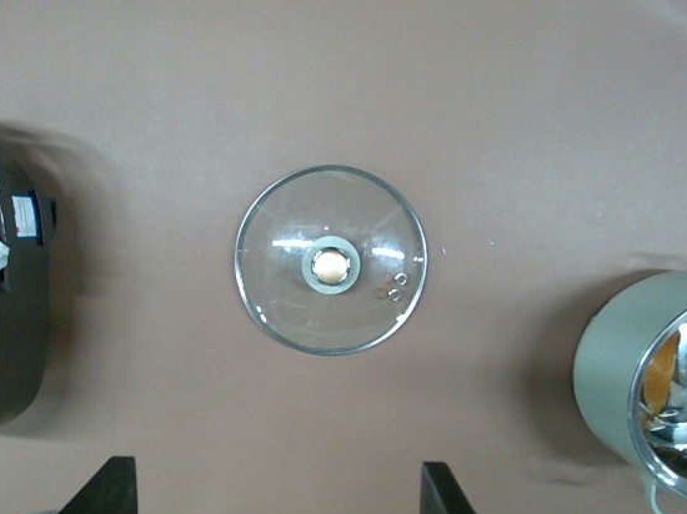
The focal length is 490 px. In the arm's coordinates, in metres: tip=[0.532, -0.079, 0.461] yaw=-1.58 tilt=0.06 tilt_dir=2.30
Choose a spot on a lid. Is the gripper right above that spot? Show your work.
Lid: pixel (332, 258)
Where the gripper would land: (318, 306)
Offset right in the picture ≈ 0.019 m
Offset up in the picture ≈ 0.063 m
Picture right, in the arm's axes = (cos(yaw), sin(yaw)) = (cos(-1.58), sin(-1.58)) = (-0.009, -1.000)
Picture up, in the arm's axes = (-sin(yaw), cos(yaw)) = (1.000, -0.009)
Move = offset right × picture right + offset up × picture up = 0.019 × (-0.009, -1.000) + 0.063 × (1.000, -0.009) = (0.063, -0.020) m
New position = tip + move = (0.532, -0.079) + (0.063, -0.020) = (0.595, -0.099) m
Distance to move = √(0.063² + (-0.020)²) = 0.066 m
Lined up (within 0.02 m)? 0.066 ≥ 0.02, so no
